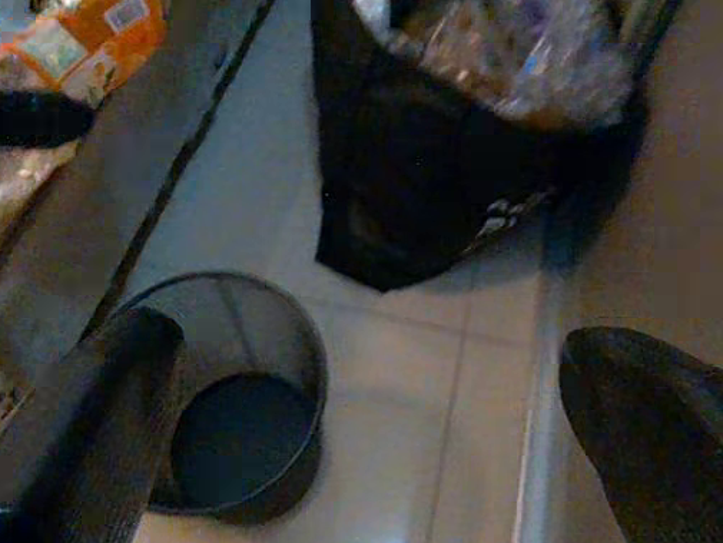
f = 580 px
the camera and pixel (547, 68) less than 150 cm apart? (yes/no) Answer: Yes
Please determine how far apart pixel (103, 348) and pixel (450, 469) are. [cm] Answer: About 74.2 cm
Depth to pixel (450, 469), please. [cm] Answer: About 76.0 cm
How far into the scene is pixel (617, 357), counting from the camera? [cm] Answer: About 8.7 cm
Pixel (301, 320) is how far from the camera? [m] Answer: About 0.596 m
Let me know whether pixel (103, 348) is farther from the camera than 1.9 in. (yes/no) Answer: Yes
